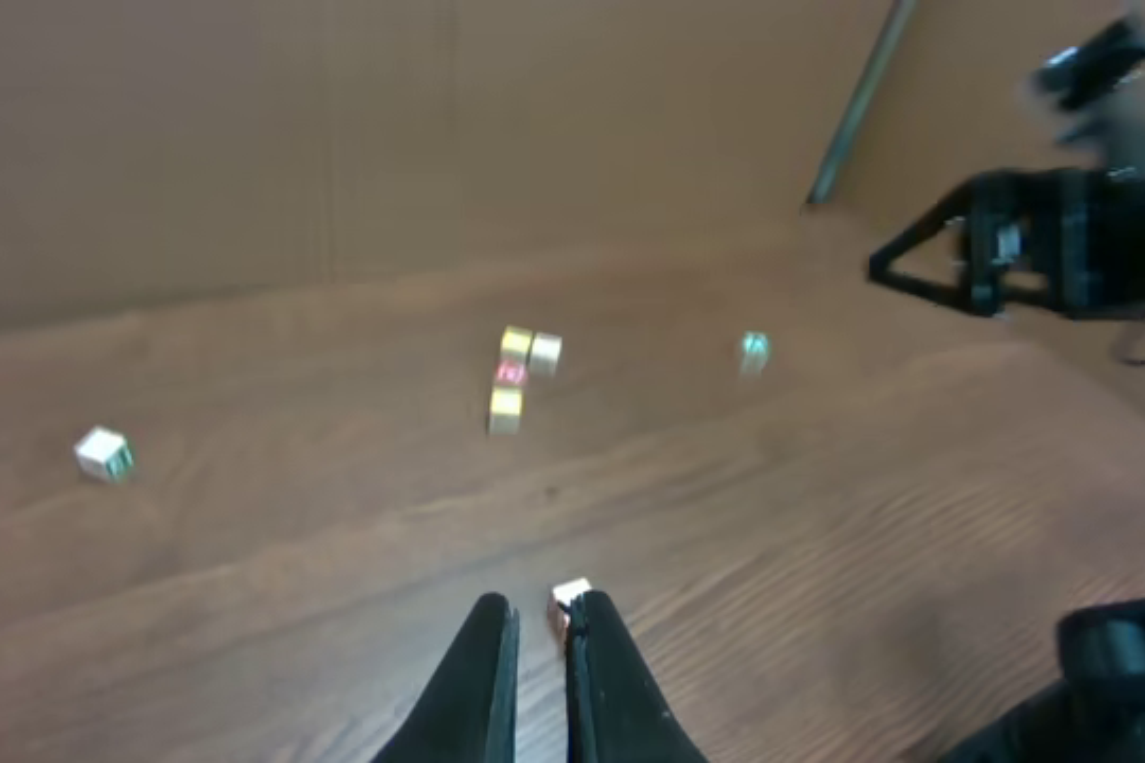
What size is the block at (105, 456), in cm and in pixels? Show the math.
Actual size ≈ 4.6 cm
Endpoints: (86, 437), (125, 476)
Apparent size = √((125 - 86)² + (476 - 437)²) = 55 px
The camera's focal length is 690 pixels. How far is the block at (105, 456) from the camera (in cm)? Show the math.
Distance from the camera = focal length · actual size / apparent size = 690 · 4.6 / 55 = 57.7 cm
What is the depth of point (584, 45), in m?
0.817
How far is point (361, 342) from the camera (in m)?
0.788
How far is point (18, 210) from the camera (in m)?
0.677
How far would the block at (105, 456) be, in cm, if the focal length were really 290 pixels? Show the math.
Distance from the camera = focal length · actual size / apparent size = 290 · 4.6 / 55 = 24.3 cm
